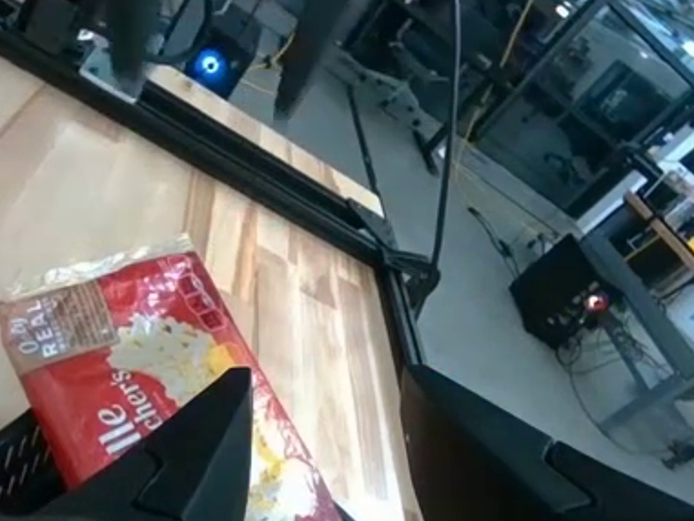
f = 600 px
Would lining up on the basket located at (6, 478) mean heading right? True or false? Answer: False
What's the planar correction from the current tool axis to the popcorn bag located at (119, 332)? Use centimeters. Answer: Left: 7.8 cm / down: 4.0 cm
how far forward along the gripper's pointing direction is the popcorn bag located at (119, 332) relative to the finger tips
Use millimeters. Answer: 123 mm
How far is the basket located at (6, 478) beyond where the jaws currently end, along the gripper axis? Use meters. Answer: 0.081 m
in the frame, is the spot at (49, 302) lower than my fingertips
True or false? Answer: False
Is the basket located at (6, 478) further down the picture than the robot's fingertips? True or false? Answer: True
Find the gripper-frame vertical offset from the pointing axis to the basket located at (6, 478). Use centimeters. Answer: Down: 7.9 cm
